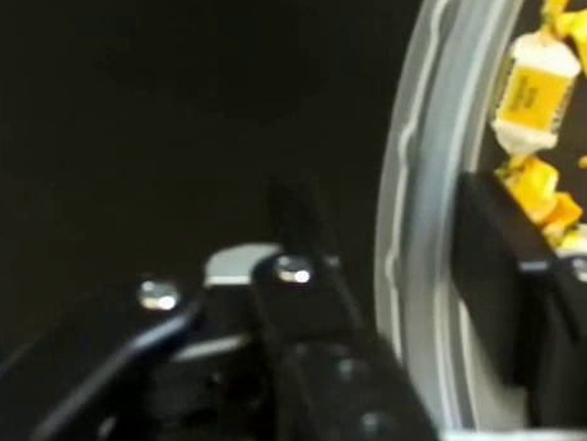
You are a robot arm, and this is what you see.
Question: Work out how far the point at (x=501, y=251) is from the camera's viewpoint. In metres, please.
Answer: around 0.148 m

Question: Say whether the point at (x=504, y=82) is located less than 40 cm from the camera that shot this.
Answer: yes

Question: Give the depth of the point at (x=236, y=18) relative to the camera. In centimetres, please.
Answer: around 20.1 cm

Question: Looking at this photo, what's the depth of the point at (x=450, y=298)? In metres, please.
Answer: around 0.180 m

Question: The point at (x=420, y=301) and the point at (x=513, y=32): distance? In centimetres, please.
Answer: around 5.3 cm

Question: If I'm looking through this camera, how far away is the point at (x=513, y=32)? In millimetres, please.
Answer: around 175 mm

